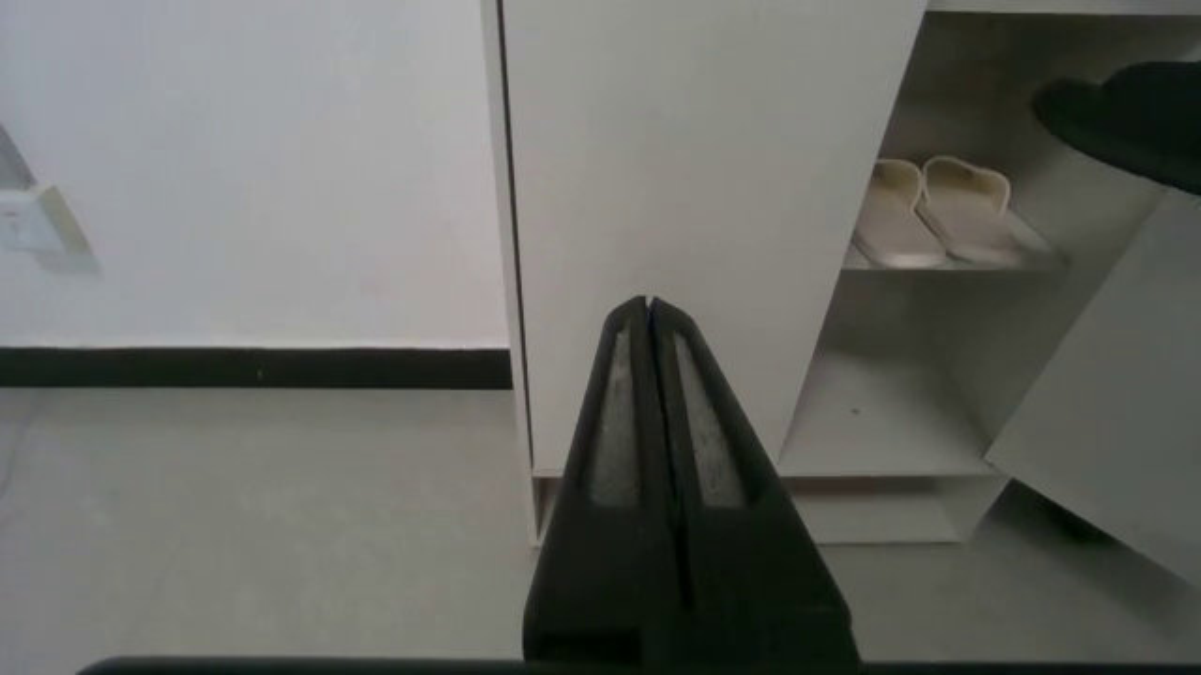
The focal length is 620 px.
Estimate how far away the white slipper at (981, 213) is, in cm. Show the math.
Physical span ≈ 11.3 cm
Edge pixels: (922, 199), (1026, 225)
Apparent span = √((1026 − 922)² + (225 − 199)²) = 107 px
Distance = focal length × physical span ÷ apparent span = 620 × 11.3 ÷ 107 = 65.5 cm
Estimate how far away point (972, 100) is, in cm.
70.0
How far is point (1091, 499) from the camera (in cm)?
60.8
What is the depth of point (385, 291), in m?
0.83
